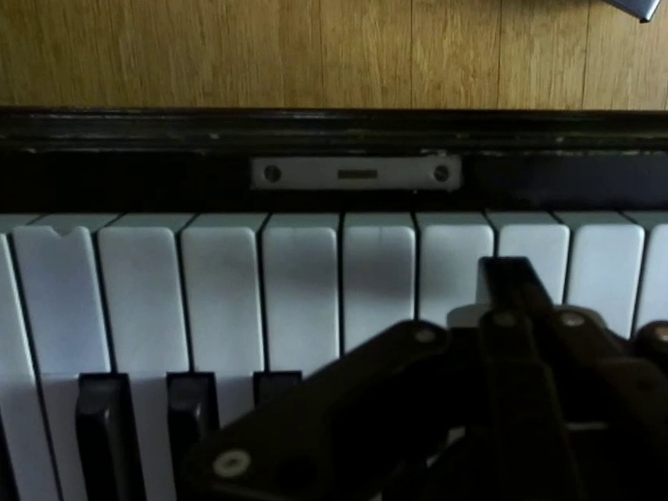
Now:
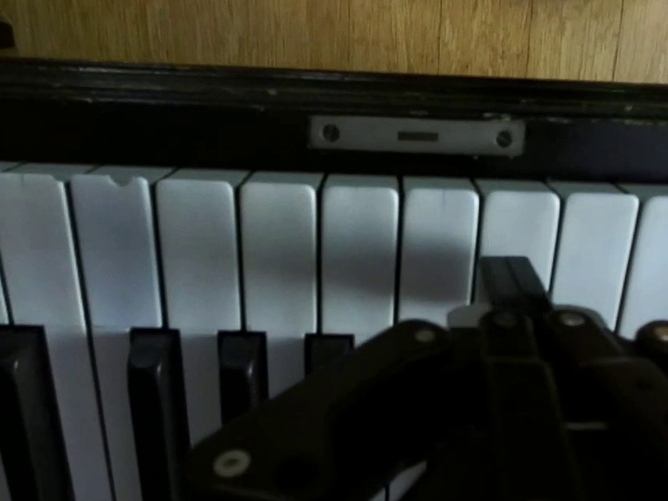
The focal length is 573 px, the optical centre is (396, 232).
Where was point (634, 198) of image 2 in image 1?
[564, 227]
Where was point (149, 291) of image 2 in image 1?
[96, 337]
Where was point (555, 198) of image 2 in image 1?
[489, 230]
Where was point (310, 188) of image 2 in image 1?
[250, 230]
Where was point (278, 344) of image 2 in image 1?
[227, 383]
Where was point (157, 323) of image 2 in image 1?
[105, 368]
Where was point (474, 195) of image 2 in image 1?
[410, 229]
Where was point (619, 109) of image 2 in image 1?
[550, 140]
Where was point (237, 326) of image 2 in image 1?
[185, 367]
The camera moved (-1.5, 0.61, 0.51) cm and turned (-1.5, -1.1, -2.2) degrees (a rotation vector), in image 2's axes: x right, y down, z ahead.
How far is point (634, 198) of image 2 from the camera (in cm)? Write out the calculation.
Match in image 1: (564, 227)
Lens distortion: small
With the camera's turn undone = (564, 227) rotated by (1.5, 1.1, 2.2) degrees = (576, 219)
Parallax in x = 576 - 634 = -58 px
Pixels from centre = 576 - 396 = 180 px
Depth = (focal length * move right - pixels from centre * move ahead) / parallax = (573 * (-1.5) - 180 * 0.51) / (-58) = (-859.5 - 91.8) / (-58) = -951.3 / (-58) = 16.4 cm
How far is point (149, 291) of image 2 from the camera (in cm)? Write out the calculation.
Match in image 1: (96, 337)
Lens distortion: small
With the camera's turn undone = (96, 337) rotated by (1.5, 1.1, 2.2) degrees = (108, 309)
Parallax in x = 108 - 149 = -41 px
Pixels from centre = 108 - 396 = -288 px
Depth = (focal length * move right - pixels from centre * move ahead) / parallax = (573 * (-1.5) - (-288) * 0.51) / (-41) = (-859.5 - (-146.88)) / (-41) = -712.62 / (-41) = 17.4 cm
